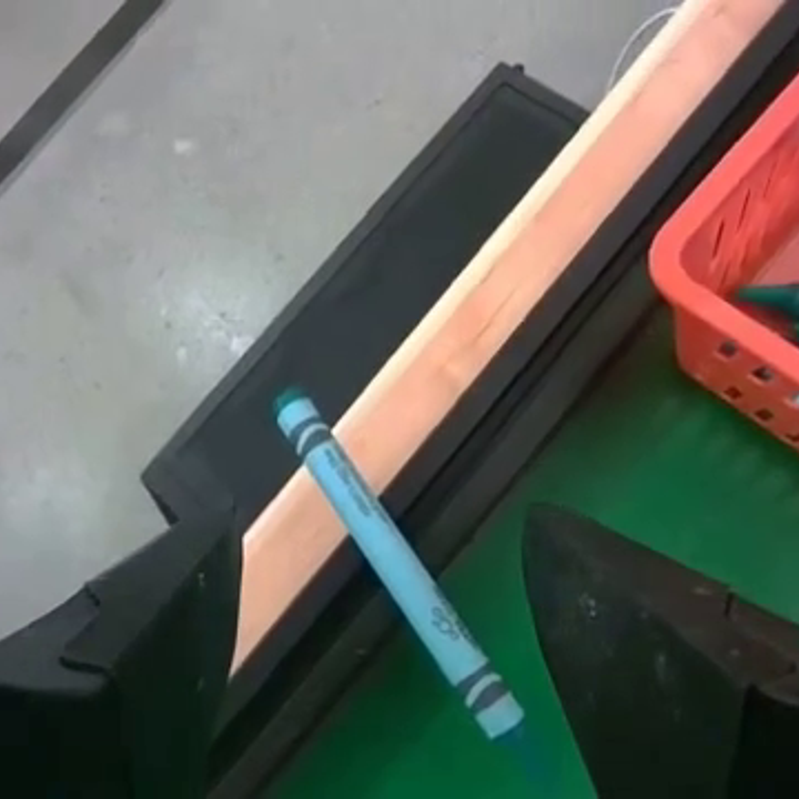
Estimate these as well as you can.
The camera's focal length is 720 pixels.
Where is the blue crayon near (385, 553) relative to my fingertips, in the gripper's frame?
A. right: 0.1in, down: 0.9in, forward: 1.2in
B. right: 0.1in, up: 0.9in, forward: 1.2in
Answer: A.
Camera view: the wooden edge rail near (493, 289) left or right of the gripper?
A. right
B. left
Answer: A.
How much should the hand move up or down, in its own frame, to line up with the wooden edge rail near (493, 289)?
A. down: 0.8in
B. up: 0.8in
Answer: B.
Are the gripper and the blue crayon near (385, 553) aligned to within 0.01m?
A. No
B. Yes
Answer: A.
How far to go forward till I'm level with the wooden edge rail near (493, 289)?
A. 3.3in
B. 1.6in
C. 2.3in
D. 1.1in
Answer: A.
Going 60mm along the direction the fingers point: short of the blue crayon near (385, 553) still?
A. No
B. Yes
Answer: A.
